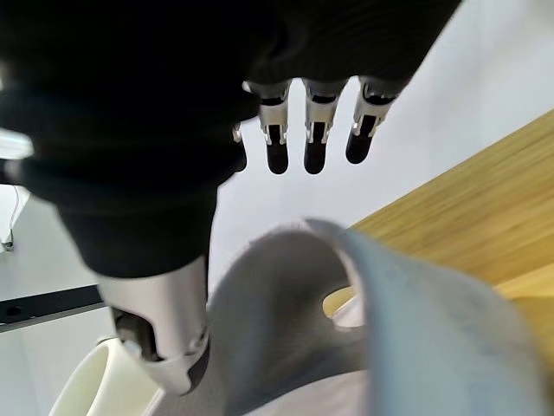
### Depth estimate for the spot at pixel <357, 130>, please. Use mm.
143 millimeters.

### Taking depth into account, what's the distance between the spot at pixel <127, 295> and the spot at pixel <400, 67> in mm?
94 millimeters.

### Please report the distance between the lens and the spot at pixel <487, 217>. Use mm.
183 millimeters.

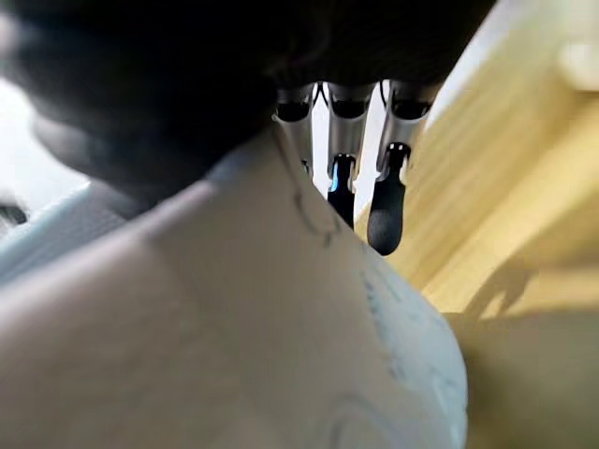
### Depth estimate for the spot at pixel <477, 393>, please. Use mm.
140 millimeters.

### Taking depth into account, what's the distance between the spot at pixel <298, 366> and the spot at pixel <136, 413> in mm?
28 millimeters.

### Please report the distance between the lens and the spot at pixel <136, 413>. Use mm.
40 millimeters.

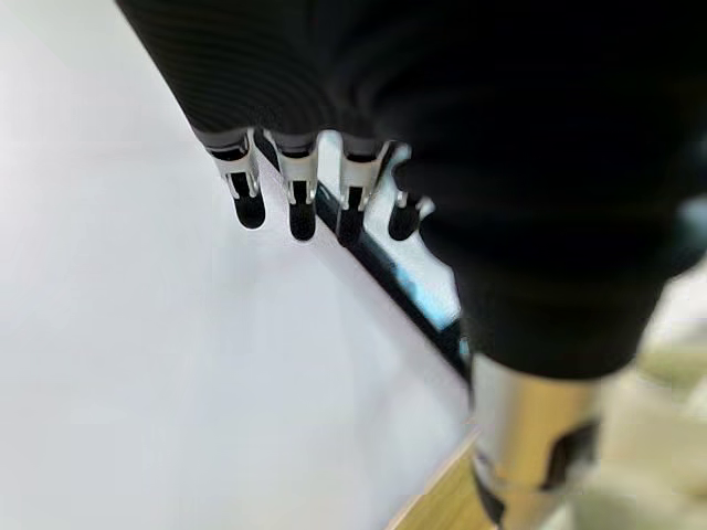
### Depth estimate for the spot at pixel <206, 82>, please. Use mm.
70 millimeters.

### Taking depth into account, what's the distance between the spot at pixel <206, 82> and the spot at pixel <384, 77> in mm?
39 millimeters.

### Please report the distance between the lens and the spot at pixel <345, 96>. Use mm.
66 millimeters.

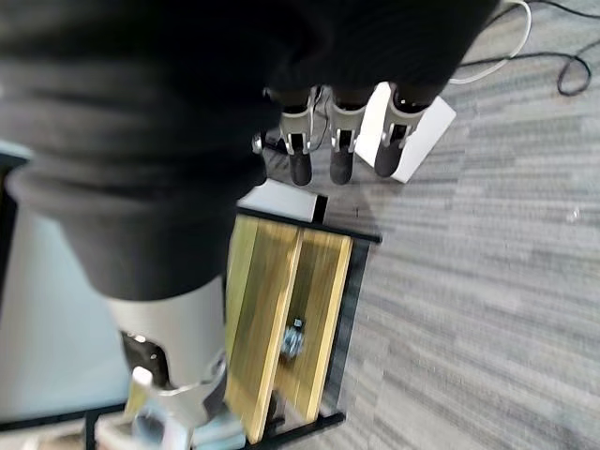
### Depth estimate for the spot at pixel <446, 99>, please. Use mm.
751 millimeters.

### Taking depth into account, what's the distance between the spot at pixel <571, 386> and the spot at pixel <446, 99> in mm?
663 millimeters.

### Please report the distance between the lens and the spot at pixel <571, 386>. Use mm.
494 millimeters.

